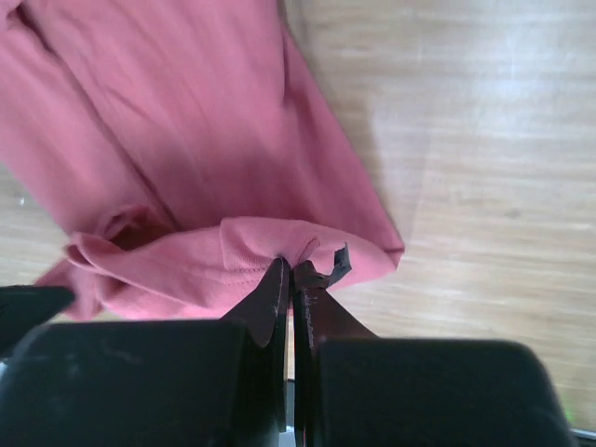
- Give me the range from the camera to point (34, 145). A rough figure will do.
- 245 mm from the camera.
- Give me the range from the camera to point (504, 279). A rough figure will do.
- 249 mm from the camera.
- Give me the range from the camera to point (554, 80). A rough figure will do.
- 168 mm from the camera.
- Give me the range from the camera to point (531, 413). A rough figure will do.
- 30 mm from the camera.
